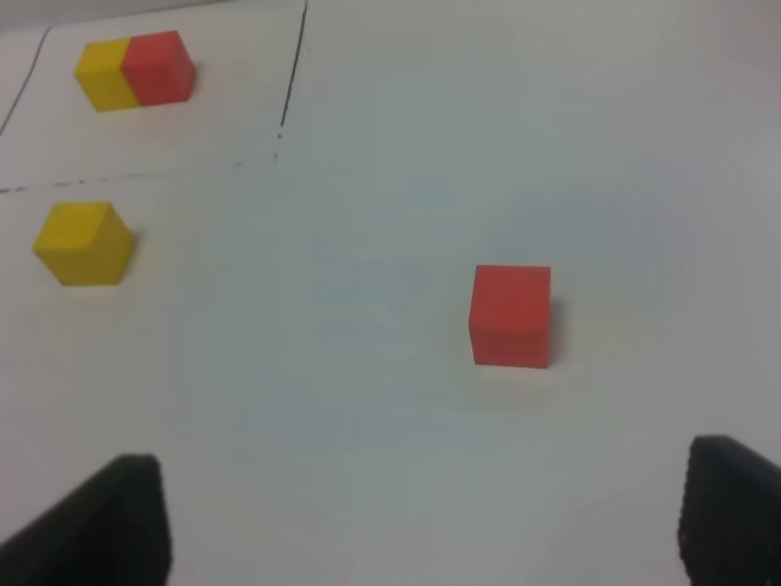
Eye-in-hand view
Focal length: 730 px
### Operator check: the red cube at <510, 315> left or right of TCP?
Right for the red cube at <510, 315>.

### Work out how far the gripper fingertips are from the yellow cube at <83, 242>. Report lengths in centimeters.
40.4 centimeters from the fingertips.

### From the tips of the fingers, how far forward along the approach axis is the red cube at <510, 315>, in centimeters?
Roughly 24.0 centimeters ahead of the tips.

